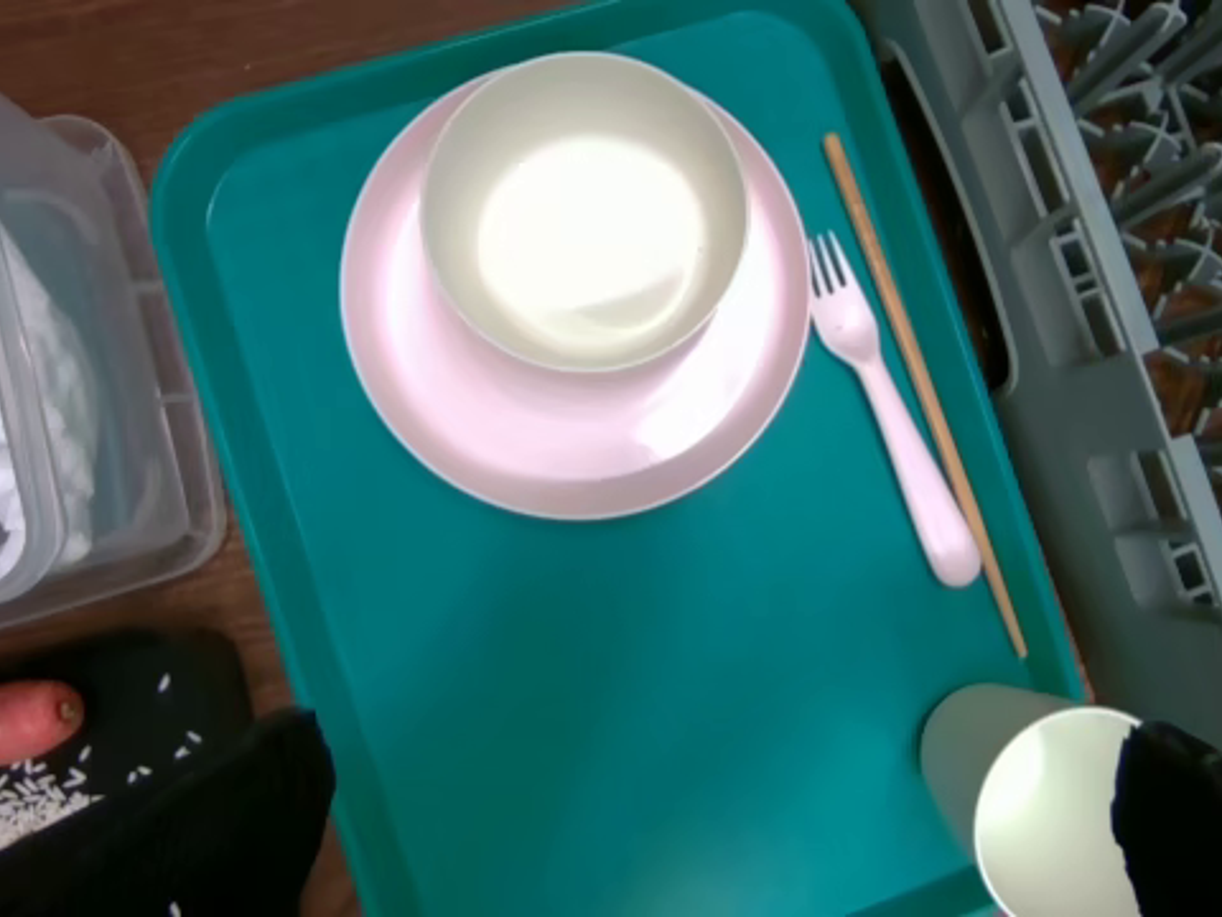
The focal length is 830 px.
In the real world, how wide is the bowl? ~4.9 inches.
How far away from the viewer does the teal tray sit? ~13.5 inches.
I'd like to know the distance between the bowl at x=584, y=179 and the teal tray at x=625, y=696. ~8.5 inches.
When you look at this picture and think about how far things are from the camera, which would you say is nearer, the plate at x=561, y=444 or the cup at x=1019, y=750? The cup.
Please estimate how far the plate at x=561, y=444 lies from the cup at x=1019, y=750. ~8.1 inches.
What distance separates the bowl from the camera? ~13.5 inches.
